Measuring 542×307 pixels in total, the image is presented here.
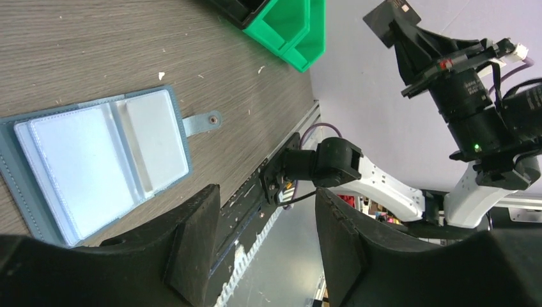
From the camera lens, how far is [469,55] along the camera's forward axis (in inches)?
13.56

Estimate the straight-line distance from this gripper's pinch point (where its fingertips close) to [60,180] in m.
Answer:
0.155

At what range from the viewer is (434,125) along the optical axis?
703 millimetres

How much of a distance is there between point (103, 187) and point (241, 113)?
249mm

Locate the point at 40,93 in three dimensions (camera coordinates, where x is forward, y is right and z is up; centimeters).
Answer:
(19.3, -16.3, 4.4)

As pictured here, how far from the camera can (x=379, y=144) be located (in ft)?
2.595

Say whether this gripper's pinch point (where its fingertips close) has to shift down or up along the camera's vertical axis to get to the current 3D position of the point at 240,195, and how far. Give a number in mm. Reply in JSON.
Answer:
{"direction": "down", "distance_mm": 45}

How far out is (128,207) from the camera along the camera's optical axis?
0.245 meters

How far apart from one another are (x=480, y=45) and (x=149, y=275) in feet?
1.491

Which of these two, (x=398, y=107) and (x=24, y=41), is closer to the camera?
(x=24, y=41)

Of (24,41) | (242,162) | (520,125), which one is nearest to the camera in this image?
(24,41)

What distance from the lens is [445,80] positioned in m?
0.346

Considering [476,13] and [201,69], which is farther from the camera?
[476,13]

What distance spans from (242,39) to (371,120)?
1.548 feet

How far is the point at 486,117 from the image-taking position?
0.334m

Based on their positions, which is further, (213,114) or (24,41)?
(213,114)

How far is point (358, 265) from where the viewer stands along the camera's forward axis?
0.238 feet

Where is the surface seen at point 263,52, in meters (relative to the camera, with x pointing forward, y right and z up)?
(0.499, -0.013, 0.186)

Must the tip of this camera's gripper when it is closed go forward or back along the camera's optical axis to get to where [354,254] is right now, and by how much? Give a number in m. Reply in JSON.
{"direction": "back", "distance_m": 0.073}

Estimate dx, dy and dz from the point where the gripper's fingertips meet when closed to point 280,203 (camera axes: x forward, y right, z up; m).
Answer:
(0.367, 0.021, -0.071)

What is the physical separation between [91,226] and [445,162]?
804 millimetres

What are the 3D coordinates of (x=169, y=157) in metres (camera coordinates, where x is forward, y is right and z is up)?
(0.284, -0.105, -0.002)

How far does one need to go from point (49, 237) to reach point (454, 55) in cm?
45.1

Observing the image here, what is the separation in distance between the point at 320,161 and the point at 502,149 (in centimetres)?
25.7

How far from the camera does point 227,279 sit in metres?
0.400

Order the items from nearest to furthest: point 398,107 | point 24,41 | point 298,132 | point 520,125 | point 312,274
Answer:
point 24,41
point 520,125
point 298,132
point 398,107
point 312,274

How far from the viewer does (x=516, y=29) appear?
55.1 centimetres
